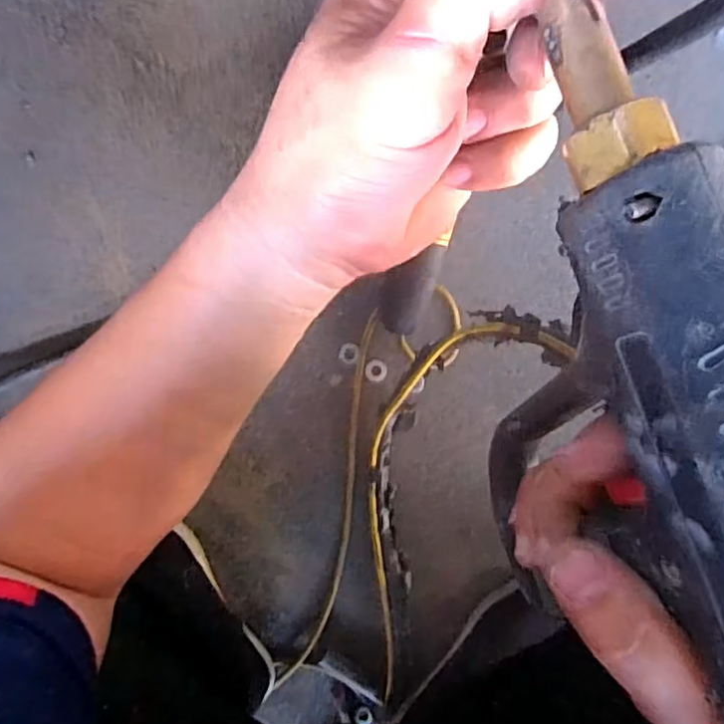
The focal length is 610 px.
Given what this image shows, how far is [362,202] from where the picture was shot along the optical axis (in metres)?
0.192

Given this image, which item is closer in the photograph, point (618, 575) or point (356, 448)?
point (618, 575)

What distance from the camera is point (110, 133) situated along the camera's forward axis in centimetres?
68.3

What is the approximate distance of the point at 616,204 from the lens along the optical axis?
0.151 meters

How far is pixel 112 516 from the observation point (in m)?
0.275

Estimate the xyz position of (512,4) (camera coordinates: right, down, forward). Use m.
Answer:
(0.041, -0.096, 0.166)

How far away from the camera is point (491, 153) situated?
0.206m

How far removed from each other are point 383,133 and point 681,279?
0.291 ft

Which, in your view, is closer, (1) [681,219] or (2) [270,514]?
(1) [681,219]

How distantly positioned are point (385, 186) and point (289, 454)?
0.553 meters

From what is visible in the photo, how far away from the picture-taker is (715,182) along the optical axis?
5.63 inches

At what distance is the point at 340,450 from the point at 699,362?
0.591 metres

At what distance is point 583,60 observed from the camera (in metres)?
0.162

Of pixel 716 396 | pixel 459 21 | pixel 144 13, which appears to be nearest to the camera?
pixel 716 396

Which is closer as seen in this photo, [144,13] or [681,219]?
[681,219]

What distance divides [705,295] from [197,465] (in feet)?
0.729

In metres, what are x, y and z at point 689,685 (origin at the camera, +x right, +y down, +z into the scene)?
(0.098, 0.097, 0.180)

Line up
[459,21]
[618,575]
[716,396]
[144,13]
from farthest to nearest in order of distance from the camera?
[144,13]
[618,575]
[459,21]
[716,396]

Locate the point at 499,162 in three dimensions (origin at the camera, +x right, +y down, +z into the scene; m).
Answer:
(0.046, -0.067, 0.207)

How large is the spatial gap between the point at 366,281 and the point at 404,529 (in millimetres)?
292

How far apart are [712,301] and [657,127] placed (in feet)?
0.155

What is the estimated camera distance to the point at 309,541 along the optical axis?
28.15 inches

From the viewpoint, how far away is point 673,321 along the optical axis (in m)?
0.146
